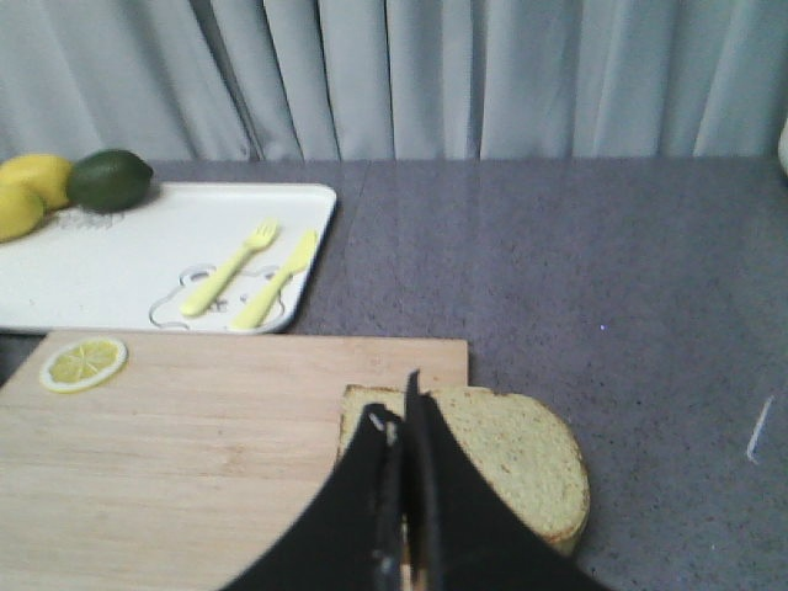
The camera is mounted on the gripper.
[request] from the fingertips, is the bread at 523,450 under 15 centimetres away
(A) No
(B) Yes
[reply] (A) No
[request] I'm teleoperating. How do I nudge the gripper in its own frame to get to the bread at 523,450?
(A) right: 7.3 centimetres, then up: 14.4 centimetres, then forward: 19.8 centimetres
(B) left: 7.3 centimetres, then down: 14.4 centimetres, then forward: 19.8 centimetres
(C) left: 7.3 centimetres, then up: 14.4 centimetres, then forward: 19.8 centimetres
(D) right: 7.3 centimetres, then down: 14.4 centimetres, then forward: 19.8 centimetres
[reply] (D) right: 7.3 centimetres, then down: 14.4 centimetres, then forward: 19.8 centimetres
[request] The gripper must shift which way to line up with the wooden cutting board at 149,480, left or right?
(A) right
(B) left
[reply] (B) left
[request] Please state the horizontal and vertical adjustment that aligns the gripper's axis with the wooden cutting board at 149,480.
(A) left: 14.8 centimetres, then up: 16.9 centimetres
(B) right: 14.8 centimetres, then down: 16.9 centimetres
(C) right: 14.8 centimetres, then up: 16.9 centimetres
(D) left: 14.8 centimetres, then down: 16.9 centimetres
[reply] (D) left: 14.8 centimetres, then down: 16.9 centimetres
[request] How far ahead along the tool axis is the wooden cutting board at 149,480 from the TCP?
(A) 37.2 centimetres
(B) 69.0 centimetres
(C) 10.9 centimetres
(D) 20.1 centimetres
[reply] (D) 20.1 centimetres
